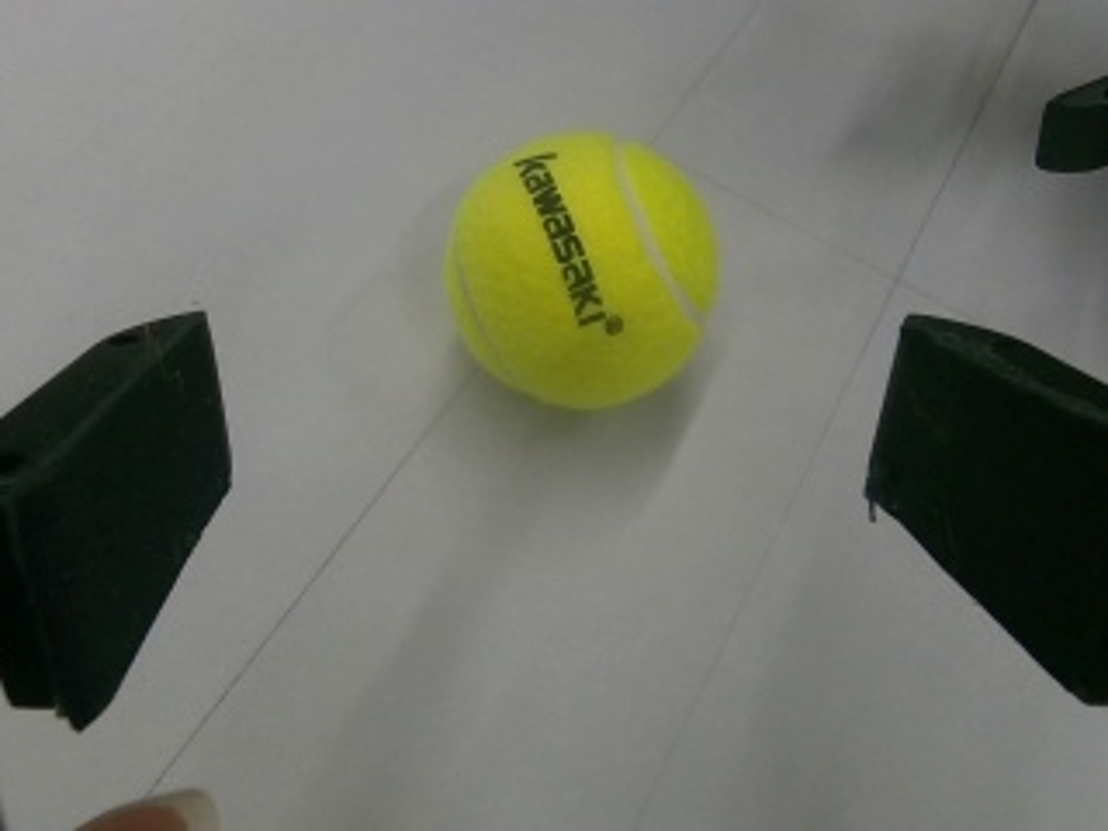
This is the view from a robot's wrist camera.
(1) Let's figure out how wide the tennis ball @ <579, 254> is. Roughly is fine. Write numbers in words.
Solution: Sixty-two millimetres
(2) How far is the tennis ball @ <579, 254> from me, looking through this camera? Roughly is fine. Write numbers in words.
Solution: One hundred fifty-six millimetres
